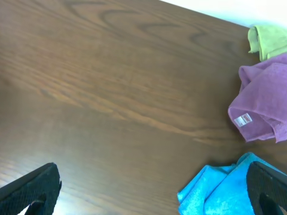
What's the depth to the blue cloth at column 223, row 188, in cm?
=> 34.2 cm.
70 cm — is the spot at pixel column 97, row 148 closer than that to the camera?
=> Yep.
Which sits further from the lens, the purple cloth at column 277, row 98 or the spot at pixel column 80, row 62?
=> The spot at pixel column 80, row 62.
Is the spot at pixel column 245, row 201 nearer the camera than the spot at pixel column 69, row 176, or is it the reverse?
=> The spot at pixel column 245, row 201.
